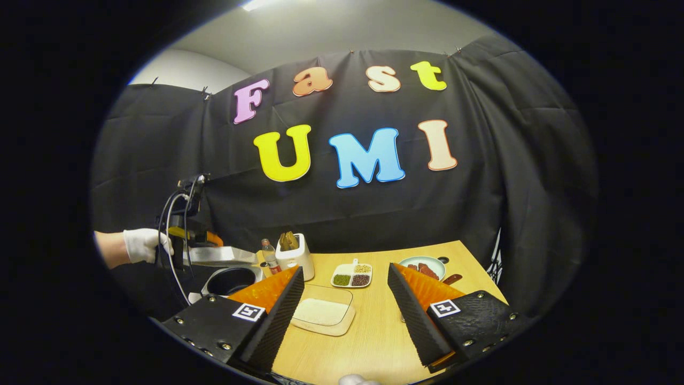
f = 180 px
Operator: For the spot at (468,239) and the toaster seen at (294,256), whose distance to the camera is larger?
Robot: spot at (468,239)
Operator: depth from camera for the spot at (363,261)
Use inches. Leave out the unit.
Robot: 28.4
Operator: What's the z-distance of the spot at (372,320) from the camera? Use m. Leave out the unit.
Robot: 0.374
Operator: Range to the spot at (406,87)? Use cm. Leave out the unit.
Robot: 74.3
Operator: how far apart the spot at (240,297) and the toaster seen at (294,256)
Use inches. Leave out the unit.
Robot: 21.5
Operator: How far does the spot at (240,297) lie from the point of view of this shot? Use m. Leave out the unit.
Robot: 0.075
